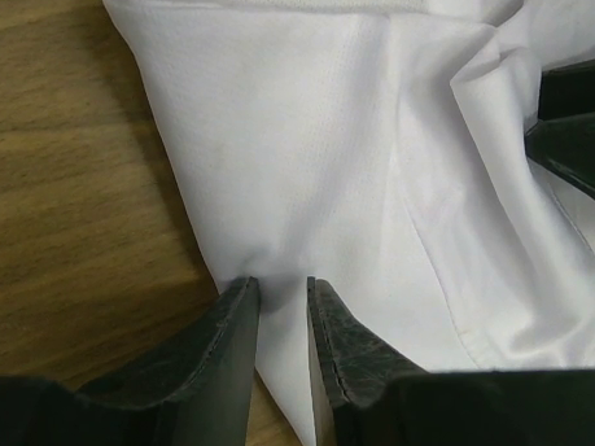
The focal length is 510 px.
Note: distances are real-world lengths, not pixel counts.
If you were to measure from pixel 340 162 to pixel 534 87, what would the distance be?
8.8 centimetres

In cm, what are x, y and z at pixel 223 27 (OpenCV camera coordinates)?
(-1.9, -5.0, 12.9)

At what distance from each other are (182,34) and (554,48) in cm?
15.1

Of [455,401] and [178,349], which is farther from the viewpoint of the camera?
[178,349]

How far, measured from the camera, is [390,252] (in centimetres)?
17.1

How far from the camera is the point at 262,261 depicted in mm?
149

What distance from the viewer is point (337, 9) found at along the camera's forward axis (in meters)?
0.152

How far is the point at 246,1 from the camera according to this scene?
136 millimetres

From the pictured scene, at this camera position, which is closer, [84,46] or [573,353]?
[84,46]

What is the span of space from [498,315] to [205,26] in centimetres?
15.4

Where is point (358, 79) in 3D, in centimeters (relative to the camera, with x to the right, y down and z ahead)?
(1.9, -4.4, 15.5)

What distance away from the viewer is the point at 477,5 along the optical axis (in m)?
0.182

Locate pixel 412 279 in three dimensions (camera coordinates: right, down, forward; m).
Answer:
(0.041, 0.020, 0.178)

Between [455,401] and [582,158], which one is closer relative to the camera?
[455,401]

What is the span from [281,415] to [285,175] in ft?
0.262

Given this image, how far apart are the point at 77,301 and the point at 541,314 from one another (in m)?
0.176

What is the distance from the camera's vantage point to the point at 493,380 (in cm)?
3.6

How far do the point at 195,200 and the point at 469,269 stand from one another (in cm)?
11.1

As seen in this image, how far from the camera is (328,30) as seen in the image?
0.483ft

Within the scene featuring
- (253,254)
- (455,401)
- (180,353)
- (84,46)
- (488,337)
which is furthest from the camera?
(488,337)

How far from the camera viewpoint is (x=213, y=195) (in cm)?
13.7

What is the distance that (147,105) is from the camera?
131mm

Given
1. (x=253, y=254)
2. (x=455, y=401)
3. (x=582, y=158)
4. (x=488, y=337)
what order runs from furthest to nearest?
(x=488, y=337)
(x=582, y=158)
(x=253, y=254)
(x=455, y=401)
